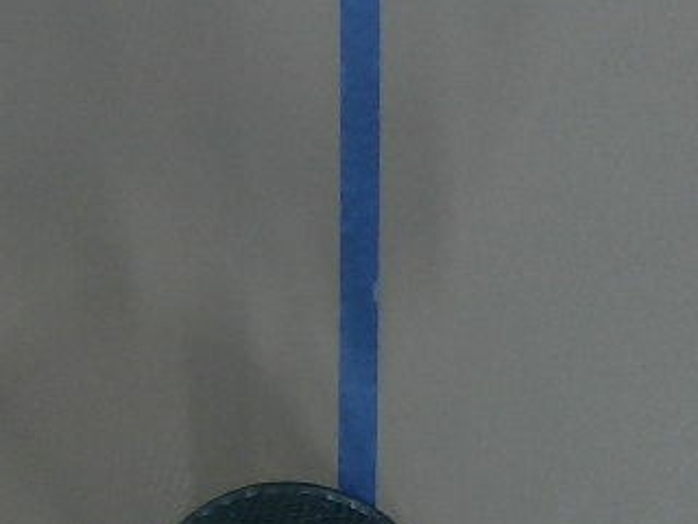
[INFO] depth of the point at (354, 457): 26.3 centimetres
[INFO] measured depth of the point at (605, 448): 25.6 centimetres
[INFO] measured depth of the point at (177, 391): 26.5 centimetres
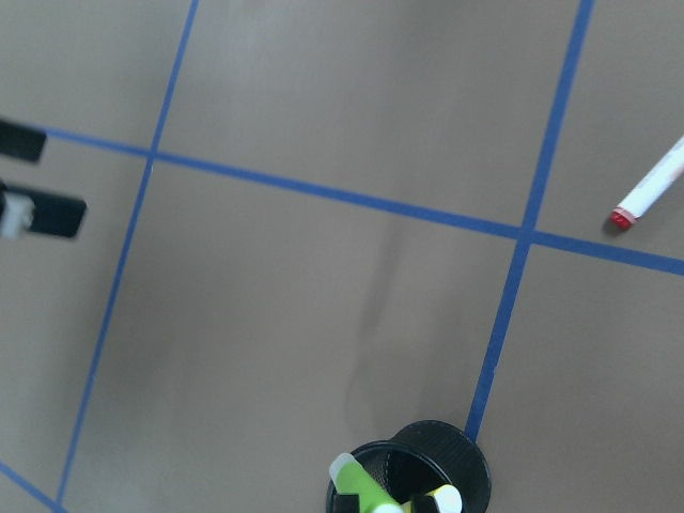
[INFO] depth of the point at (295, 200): 45.8 centimetres
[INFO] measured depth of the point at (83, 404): 54.3 centimetres
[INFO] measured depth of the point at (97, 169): 57.9 centimetres
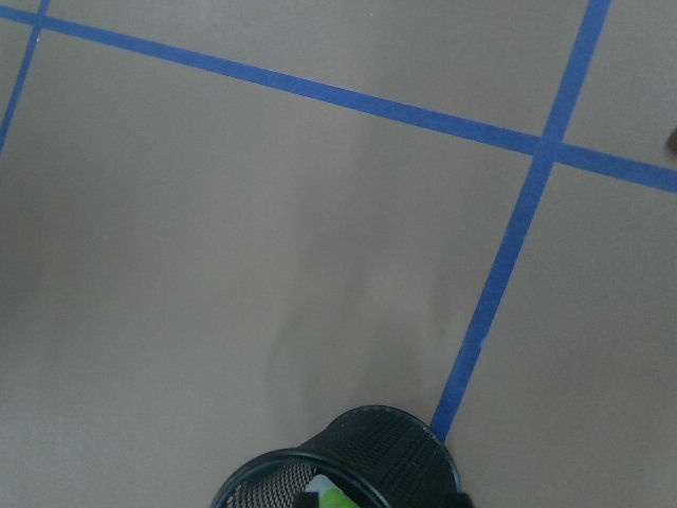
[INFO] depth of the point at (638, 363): 22.4 centimetres
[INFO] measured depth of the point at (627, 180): 23.1 centimetres
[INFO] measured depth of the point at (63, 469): 34.8 centimetres
